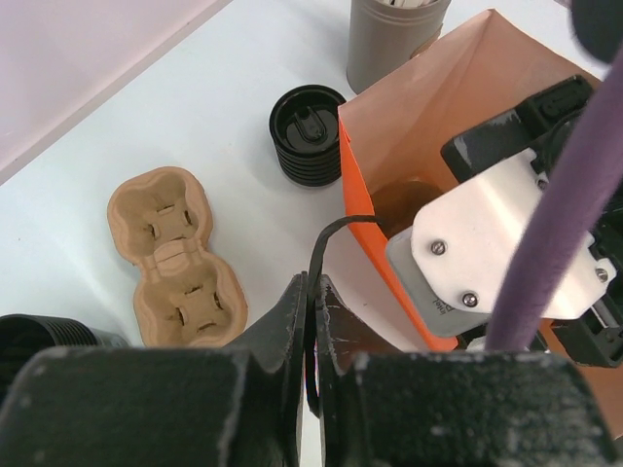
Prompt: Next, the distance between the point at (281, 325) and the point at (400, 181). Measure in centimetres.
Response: Straight line: 37.1 centimetres.

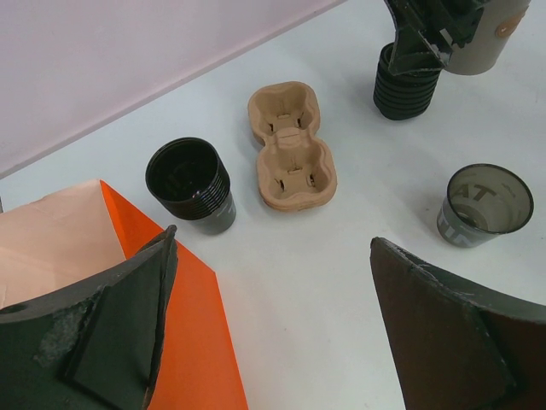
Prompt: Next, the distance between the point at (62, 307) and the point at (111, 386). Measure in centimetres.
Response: Straight line: 3.1 centimetres.

